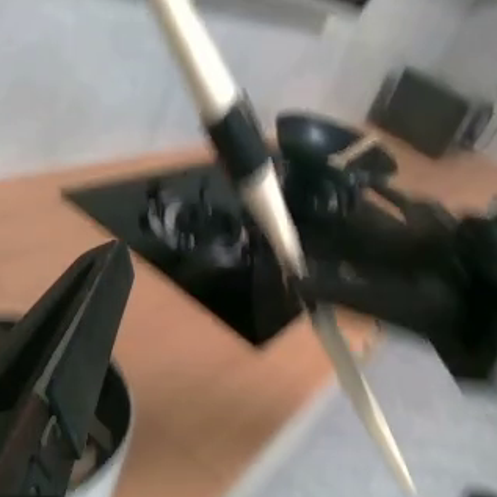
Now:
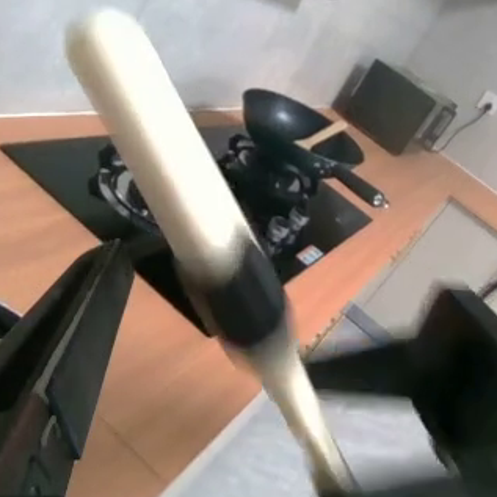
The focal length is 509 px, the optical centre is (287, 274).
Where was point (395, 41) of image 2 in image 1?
[425, 46]
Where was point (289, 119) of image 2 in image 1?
[321, 138]
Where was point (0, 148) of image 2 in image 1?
[64, 192]
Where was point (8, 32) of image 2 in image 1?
[60, 89]
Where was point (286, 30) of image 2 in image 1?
[313, 53]
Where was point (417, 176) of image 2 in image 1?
[459, 178]
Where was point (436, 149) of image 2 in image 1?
[478, 148]
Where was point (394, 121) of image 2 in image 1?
[427, 126]
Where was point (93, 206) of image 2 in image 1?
[145, 238]
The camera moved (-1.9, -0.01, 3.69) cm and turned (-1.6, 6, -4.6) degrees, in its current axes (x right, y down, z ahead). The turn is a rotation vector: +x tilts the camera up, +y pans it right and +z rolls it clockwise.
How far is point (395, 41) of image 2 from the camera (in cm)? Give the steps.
Same point in image 1: (425, 46)
Lens distortion: small
Without the rotation = (425, 46) rotated by (1.6, -6, 4.6) degrees = (389, 44)
Parallax in x = 389 - 395 = -6 px, too small to triangulate
Depth by eye ~ 200.9 cm
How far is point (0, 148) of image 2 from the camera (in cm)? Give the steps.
Same point in image 1: (64, 192)
Lens distortion: small
Without the rotation = (64, 192) rotated by (1.6, -6, 4.6) degrees = (4, 152)
Parallax in x = 4 - 0 = 4 px, too small to triangulate
Depth by eye ~ 72.5 cm
